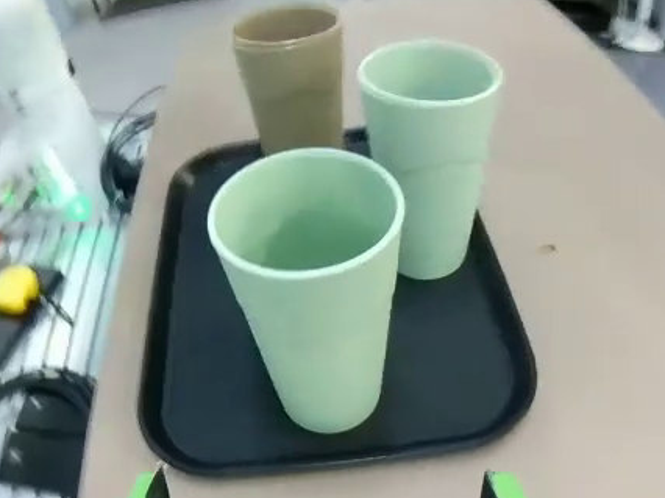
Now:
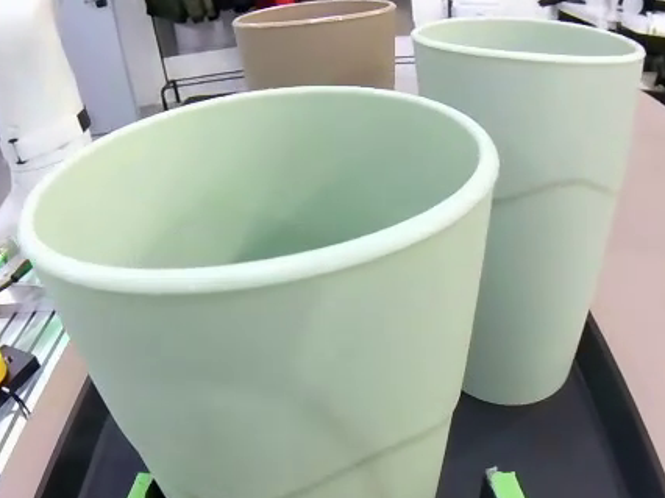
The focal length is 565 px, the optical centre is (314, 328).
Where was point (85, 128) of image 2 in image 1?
[73, 74]
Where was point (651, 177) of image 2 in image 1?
[545, 96]
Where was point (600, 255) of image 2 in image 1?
[476, 192]
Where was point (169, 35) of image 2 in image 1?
out of view
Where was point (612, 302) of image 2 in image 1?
[500, 205]
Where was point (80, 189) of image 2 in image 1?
[224, 212]
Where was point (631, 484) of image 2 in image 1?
[502, 325]
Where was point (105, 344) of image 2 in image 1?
[277, 285]
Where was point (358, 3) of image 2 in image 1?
[315, 5]
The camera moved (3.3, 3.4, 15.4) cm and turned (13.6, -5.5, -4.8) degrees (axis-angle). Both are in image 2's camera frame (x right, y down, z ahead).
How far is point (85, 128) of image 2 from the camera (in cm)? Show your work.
Match in image 1: (73, 74)
Lens distortion: too large to triangulate
Depth by eye ≈ 59.9 cm
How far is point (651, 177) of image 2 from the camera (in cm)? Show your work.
Match in image 1: (545, 96)
Lens distortion: too large to triangulate
Depth by eye ≈ 42.7 cm
